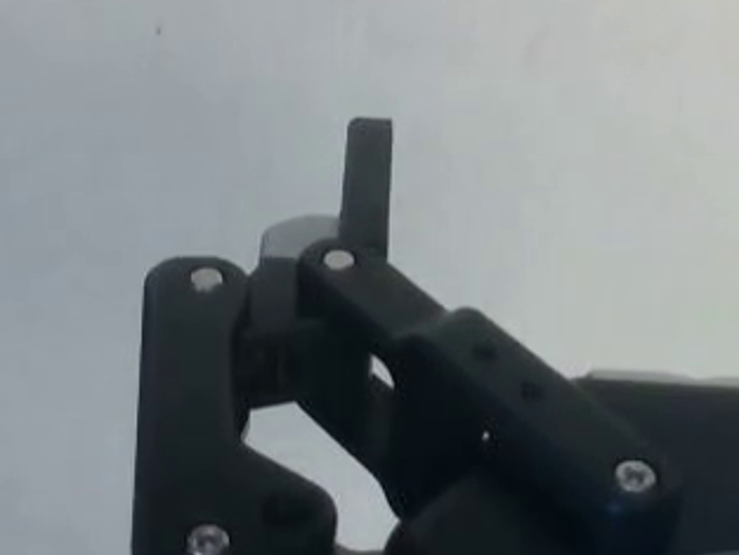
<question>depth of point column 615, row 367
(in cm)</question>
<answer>Maybe 63 centimeters.</answer>
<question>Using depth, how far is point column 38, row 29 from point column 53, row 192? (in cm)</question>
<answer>Roughly 7 centimeters.</answer>
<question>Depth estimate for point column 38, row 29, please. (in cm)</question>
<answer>Around 55 centimeters.</answer>
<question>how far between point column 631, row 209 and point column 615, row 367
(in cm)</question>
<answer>About 9 centimeters apart.</answer>
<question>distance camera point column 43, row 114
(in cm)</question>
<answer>57 centimeters from the camera.</answer>
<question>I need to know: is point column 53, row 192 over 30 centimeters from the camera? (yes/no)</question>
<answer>Yes.</answer>
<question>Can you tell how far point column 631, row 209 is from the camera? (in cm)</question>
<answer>57 centimeters or so.</answer>
